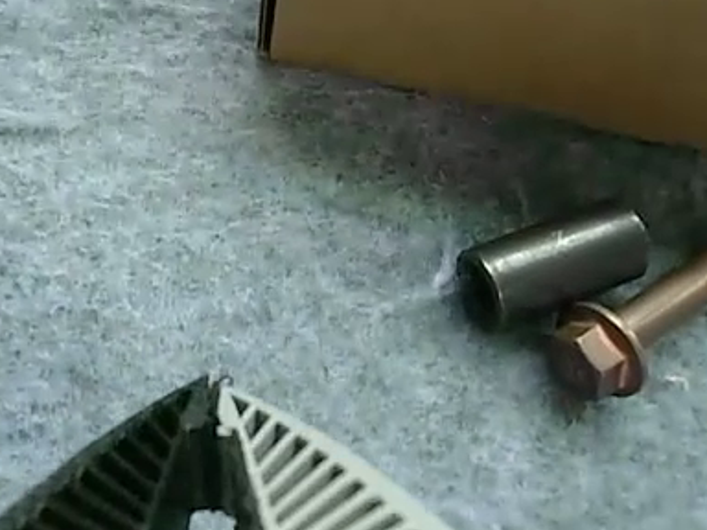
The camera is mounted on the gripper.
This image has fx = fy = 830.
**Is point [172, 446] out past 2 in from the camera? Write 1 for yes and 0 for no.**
1

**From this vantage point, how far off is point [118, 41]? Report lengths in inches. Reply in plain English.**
Point [118, 41] appears at a camera distance of 7.3 in.

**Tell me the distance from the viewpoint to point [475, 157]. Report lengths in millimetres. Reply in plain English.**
Along the camera's viewing axis, point [475, 157] is 191 mm out.

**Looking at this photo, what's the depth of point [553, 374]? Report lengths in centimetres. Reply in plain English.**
Along the camera's viewing axis, point [553, 374] is 17.6 cm out.

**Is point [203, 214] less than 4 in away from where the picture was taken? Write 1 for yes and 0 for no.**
0

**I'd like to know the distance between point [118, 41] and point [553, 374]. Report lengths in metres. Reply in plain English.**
Point [553, 374] lies at a distance from point [118, 41] of about 0.120 m.

